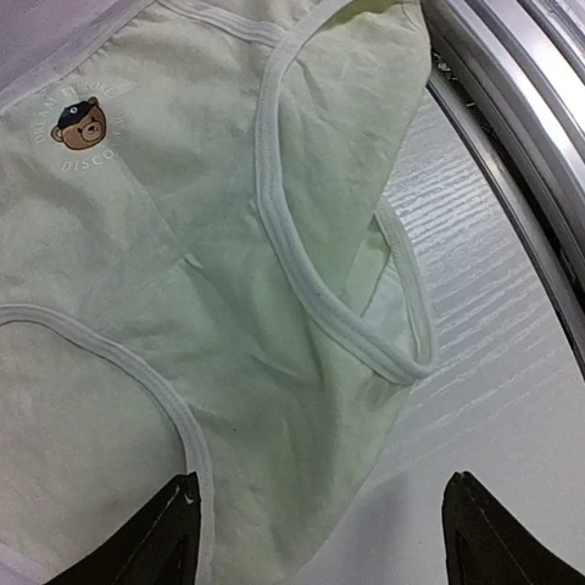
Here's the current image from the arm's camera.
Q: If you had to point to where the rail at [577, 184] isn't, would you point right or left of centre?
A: left
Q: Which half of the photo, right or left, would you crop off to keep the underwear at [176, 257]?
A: right
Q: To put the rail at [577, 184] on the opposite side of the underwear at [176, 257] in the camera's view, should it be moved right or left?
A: left
